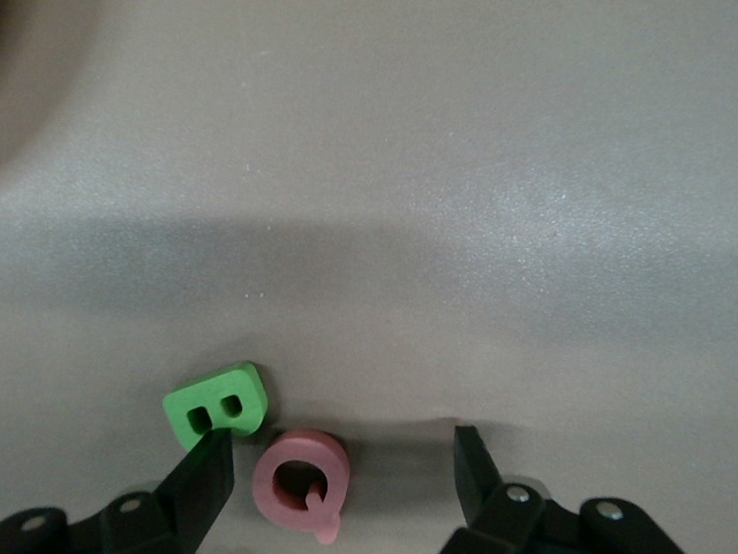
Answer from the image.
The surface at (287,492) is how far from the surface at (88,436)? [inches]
2.8 inches or so.
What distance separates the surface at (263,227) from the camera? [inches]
It's roughly 5.8 inches from the lens.
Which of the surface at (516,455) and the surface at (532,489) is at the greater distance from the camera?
The surface at (516,455) is further.
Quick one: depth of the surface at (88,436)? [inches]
Somewhere near 6.0 inches.
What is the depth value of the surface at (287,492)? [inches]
The camera is 5.9 inches from the surface at (287,492).
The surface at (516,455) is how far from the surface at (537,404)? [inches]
Somewhere around 0.7 inches.
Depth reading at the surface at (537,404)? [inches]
Approximately 5.9 inches.
